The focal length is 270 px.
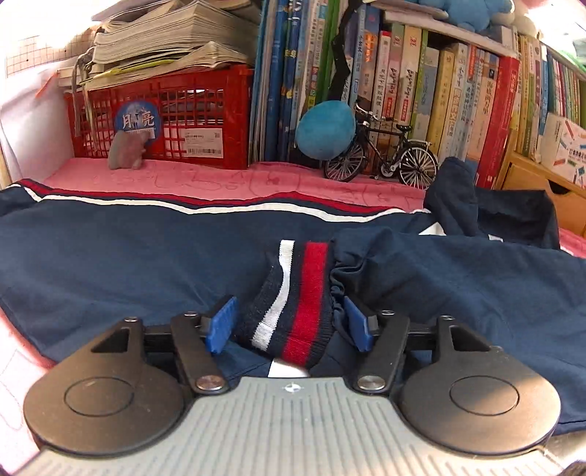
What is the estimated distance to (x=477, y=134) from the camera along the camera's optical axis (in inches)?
11.84

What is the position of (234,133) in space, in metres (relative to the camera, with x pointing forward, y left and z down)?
(0.320, 0.072, -0.129)

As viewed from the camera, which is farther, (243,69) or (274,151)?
(274,151)

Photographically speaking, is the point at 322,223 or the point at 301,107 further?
the point at 301,107

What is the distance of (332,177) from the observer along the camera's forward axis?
32.6 cm

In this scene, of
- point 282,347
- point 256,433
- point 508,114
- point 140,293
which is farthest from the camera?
point 508,114

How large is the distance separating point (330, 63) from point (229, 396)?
33.7 centimetres

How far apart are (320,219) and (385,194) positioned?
12.4cm

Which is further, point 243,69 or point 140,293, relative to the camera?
point 243,69

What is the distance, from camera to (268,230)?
20.7 centimetres

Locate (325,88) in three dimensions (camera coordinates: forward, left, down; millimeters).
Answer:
(294, -40, -179)

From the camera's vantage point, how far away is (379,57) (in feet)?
0.908

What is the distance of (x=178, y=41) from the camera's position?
21.6cm

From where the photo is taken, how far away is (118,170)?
326 mm

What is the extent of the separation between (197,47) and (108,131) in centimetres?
22.3

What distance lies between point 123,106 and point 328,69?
0.980 feet

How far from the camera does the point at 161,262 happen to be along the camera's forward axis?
17.7 centimetres

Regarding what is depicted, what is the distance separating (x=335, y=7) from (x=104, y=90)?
342 mm

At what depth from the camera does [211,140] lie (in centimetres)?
33.0

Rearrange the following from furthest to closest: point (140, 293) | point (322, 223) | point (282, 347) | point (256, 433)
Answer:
point (322, 223), point (140, 293), point (282, 347), point (256, 433)

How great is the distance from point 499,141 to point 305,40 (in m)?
0.286

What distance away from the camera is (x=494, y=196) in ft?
0.844

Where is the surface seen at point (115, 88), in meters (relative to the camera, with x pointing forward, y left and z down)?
(0.296, 0.260, -0.219)
